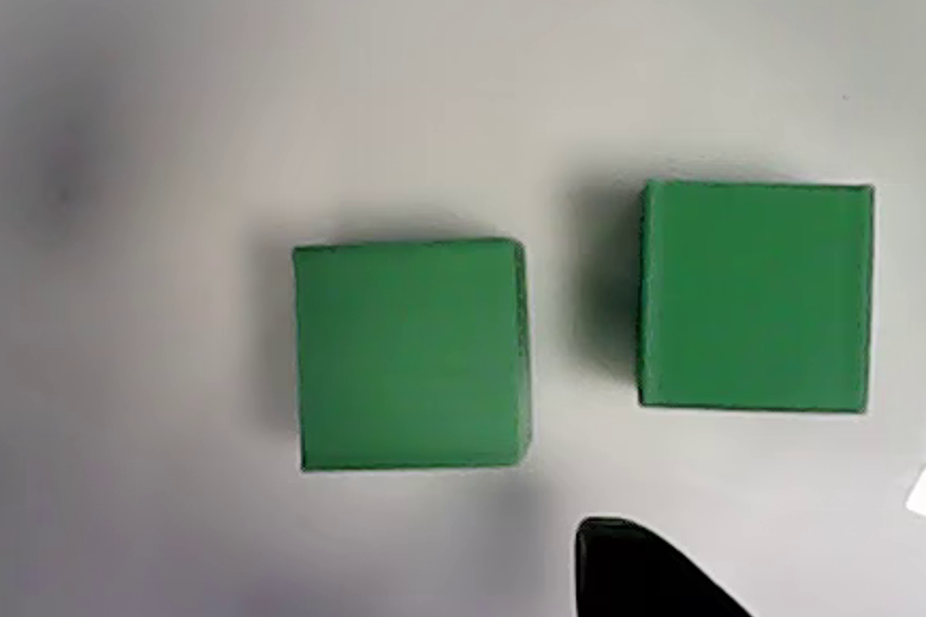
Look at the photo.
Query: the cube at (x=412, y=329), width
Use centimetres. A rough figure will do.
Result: 2 cm
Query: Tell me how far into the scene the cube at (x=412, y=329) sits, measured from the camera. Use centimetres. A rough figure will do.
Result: 10 cm
